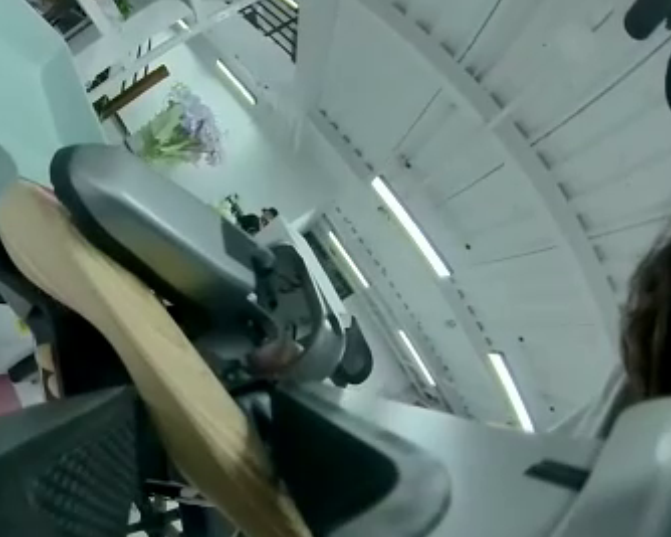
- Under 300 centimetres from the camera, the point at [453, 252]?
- no
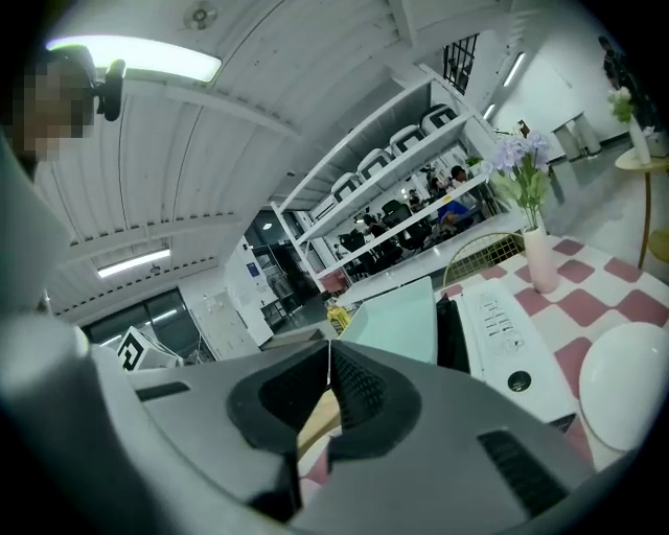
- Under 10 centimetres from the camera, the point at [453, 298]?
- no
